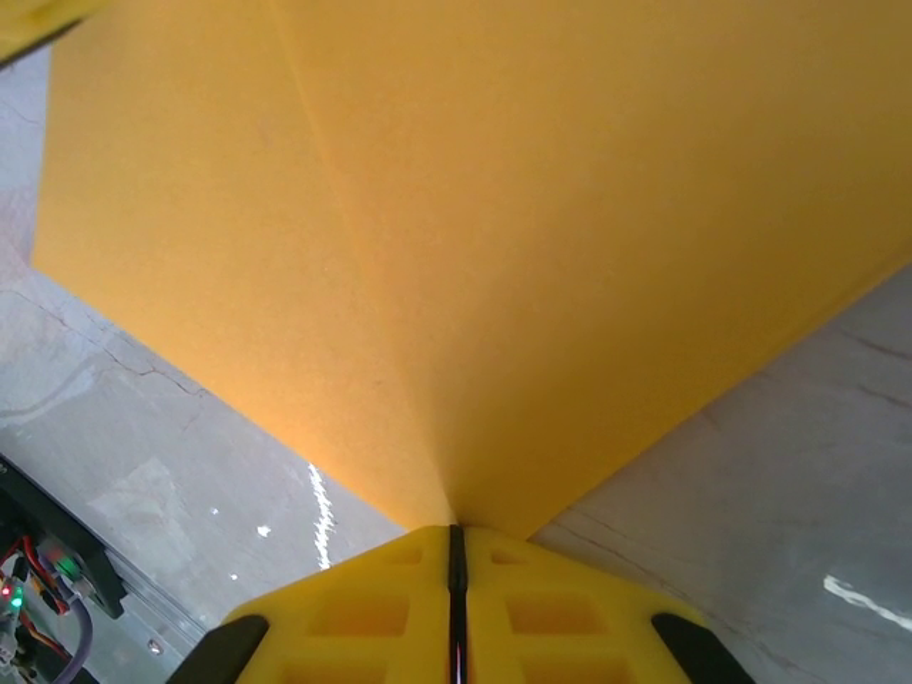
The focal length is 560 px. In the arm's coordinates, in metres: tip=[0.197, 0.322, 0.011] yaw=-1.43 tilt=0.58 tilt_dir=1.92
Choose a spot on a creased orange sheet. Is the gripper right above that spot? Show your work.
Creased orange sheet: at (466, 242)
Where the gripper would land: (465, 544)
Offset right in the picture ≈ 0.002 m
Offset up in the picture ≈ 0.054 m
Picture right, in the arm's axes = (cos(yaw), sin(yaw)) = (cos(-1.43), sin(-1.43)) = (0.140, -0.990)
Picture up, in the arm's axes = (-sin(yaw), cos(yaw)) = (0.990, 0.140)
Move = offset right · picture right + offset up · picture up = 0.002 · (0.140, -0.990) + 0.054 · (0.990, 0.140) = (0.054, 0.006) m
Goal = tip + move = (0.197, 0.322) + (0.054, 0.006) = (0.251, 0.328) m
Distance to move = √(0.054² + 0.006²) = 0.054 m
Lined up (within 0.02 m)? 0.054 ≥ 0.02, so no
